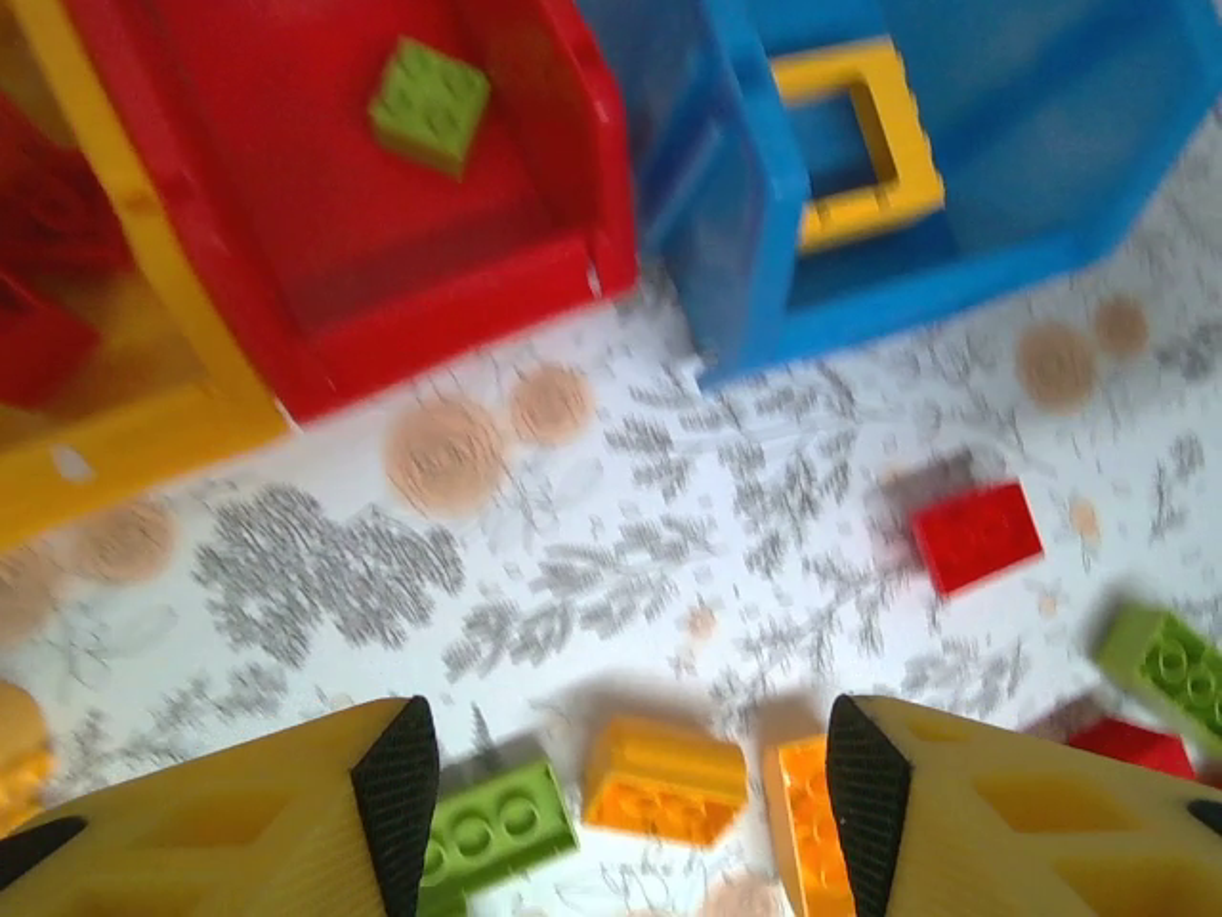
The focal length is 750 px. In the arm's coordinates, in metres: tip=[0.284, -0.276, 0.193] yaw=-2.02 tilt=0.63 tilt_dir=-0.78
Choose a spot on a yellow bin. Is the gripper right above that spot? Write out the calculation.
Yellow bin: at (119, 444)
Where the gripper would land: (514, 625)
Gap right in the image ~ -0.113 m
Gap up in the image ~ 0.055 m
Image right, in the arm's axes = (cos(yaw), sin(yaw)) = (cos(-2.02), sin(-2.02)) = (-0.434, -0.901)
Image up, in the arm's axes = (-sin(yaw), cos(yaw)) = (0.901, -0.434)
Move = gap right * image right + gap up * image up = -0.113 * (-0.434, -0.901) + 0.055 * (0.901, -0.434) = (0.099, 0.078) m
New position = tip + move = (0.284, -0.276) + (0.099, 0.078) = (0.383, -0.198) m
Length of the move = sqrt(0.099**2 + 0.078**2) = 0.126 m
Lined up (within 0.02 m)? 0.126 >= 0.02, so no
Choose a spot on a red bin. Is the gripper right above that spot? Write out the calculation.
Red bin: at (443, 321)
Where the gripper would land: (514, 625)
Gap right in the image ~ -0.025 m
Gap up in the image ~ 0.096 m
Image right, in the arm's axes = (cos(yaw), sin(yaw)) = (cos(-2.02), sin(-2.02)) = (-0.434, -0.901)
Image up, in the arm's axes = (-sin(yaw), cos(yaw)) = (0.901, -0.434)
Move = gap right * image right + gap up * image up = -0.025 * (-0.434, -0.901) + 0.096 * (0.901, -0.434) = (0.097, -0.019) m
New position = tip + move = (0.284, -0.276) + (0.097, -0.019) = (0.381, -0.295) m
Length of the move = sqrt(0.097**2 + (-0.019)**2) = 0.099 m
Lined up (within 0.02 m)? 0.099 >= 0.02, so no
